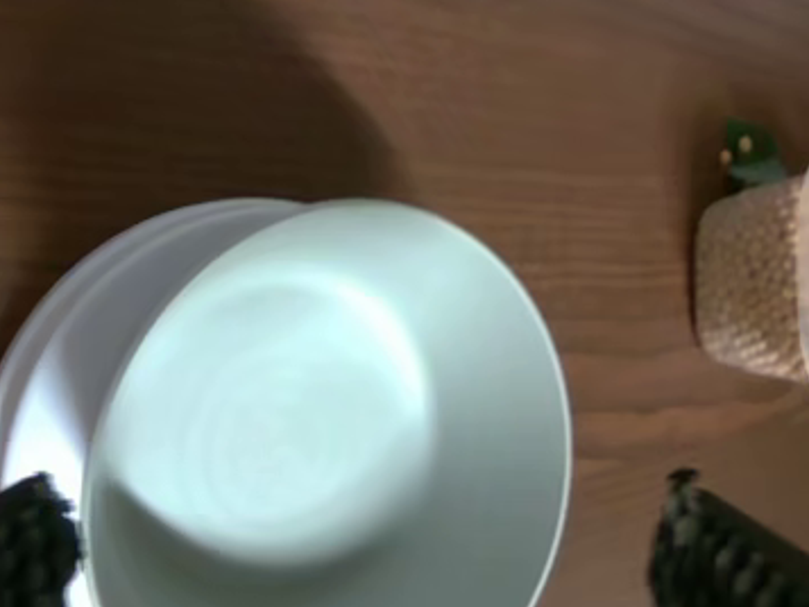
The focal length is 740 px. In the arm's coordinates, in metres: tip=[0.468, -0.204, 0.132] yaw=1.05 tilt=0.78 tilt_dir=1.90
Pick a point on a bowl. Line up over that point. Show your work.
Bowl: pixel (318, 438)
Where the gripper would land: (147, 443)
Gap right in the image: about 0.047 m
Gap up in the image: about -0.002 m
Image right, in the arm's axes = (cos(yaw), sin(yaw)) = (cos(1.05), sin(1.05)) = (0.498, 0.867)
Image up, in the arm's axes = (-sin(yaw), cos(yaw)) = (-0.867, 0.498)
Move = gap right * image right + gap up * image up = 0.047 * (0.498, 0.867) + (-0.002) * (-0.867, 0.498) = (0.025, 0.040) m
New position = tip + move = (0.468, -0.204) + (0.025, 0.040) = (0.493, -0.164) m
Length of the move = sqrt(0.025^2 + 0.040^2) = 0.047 m
Lined up before moving (within 0.02 m)? 0.047 >= 0.02, so no
